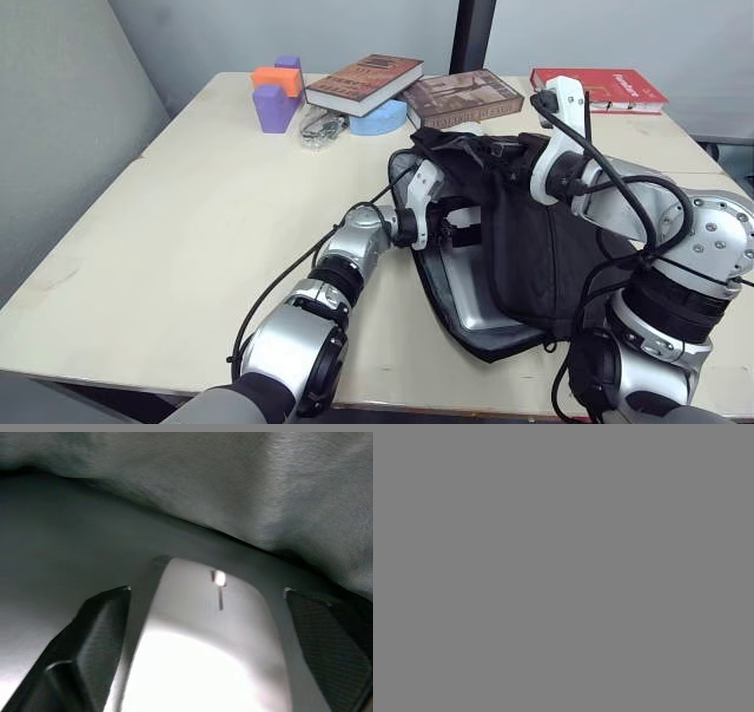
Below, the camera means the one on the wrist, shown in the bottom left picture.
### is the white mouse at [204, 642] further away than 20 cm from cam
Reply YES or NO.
NO.

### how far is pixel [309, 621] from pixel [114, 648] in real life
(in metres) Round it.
Approx. 0.07 m.

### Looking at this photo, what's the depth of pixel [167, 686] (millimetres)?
Approx. 71 mm.

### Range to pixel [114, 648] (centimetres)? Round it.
Approx. 8 cm.

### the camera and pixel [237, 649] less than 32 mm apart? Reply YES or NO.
NO.

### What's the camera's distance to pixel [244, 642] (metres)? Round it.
Approx. 0.08 m.

